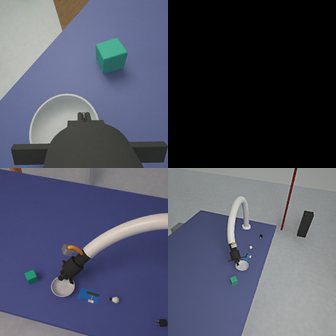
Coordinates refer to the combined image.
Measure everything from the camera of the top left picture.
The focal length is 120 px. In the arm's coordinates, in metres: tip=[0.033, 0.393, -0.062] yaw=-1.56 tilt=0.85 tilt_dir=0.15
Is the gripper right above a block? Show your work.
Block: pixel (110, 55)
Going straight down, the gripper lands at: (85, 123)
Error right in the picture ≈ 0.052 m
Error up in the picture ≈ 0.097 m
Picture right, in the arm's axes = (cos(yaw), sin(yaw)) = (cos(-1.56), sin(-1.56)) = (0.011, -1.000)
Picture up, in the arm's axes = (-sin(yaw), cos(yaw)) = (1.000, 0.011)
Move = error right × picture right + error up × picture up = 0.052 × (0.011, -1.000) + 0.097 × (1.000, 0.011) = (0.098, -0.051) m
Target = tip + move = (0.033, 0.393) + (0.098, -0.051) = (0.131, 0.342) m
Distance to move = √(0.098² + (-0.051)²) = 0.110 m
Lined up (within 0.02 m)? 0.110 ≥ 0.02, so no
